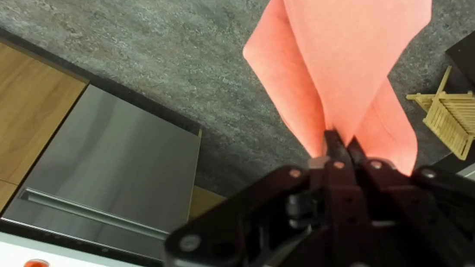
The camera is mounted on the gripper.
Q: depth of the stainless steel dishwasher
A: ~134.4cm
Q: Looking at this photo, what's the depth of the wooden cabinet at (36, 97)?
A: ~132.3cm
